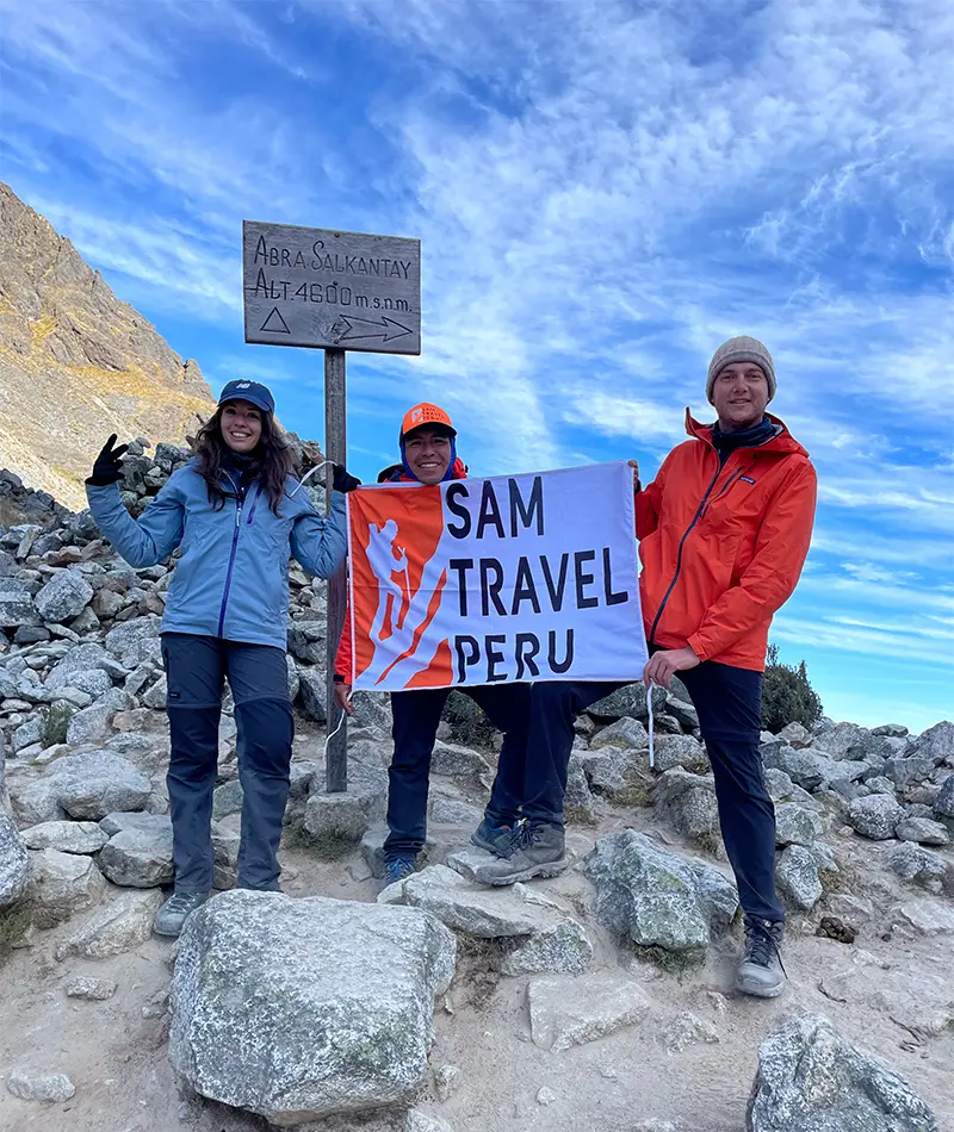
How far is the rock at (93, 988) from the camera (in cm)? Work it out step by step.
Edges: (64, 986), (115, 990)
True size ≈ 27.6 cm
Size in pixels = √((115 − 64)² + (990 − 986)²) = 51 px
Focal length ≈ 830 px
Distance from the camera = focal length × true size ÷ size in pixels = 830 × 27.6 ÷ 51 = 449.2 cm
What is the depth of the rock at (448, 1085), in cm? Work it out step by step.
Edges: (449, 1064), (440, 1101)
True size ≈ 17.9 cm
Size in pixels = √((449 − 440)² + (1101 − 1064)²) = 38 px
Distance from the camera = focal length × true size ÷ size in pixels = 830 × 17.9 ÷ 38 = 391.0 cm
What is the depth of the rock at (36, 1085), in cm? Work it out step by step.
Edges: (6, 1086), (76, 1089)
True size ≈ 32.0 cm
Size in pixels = √((76 − 6)² + (1089 − 1086)²) = 70 px
Distance from the camera = focal length × true size ÷ size in pixels = 830 × 32.0 ÷ 70 = 379.4 cm
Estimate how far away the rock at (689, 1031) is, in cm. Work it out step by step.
Edges: (660, 1036), (718, 1036)
True size ≈ 30.1 cm
Size in pixels = 718 − 660 = 58 px
Distance from the camera = focal length × true size ÷ size in pixels = 830 × 30.1 ÷ 58 = 430.7 cm
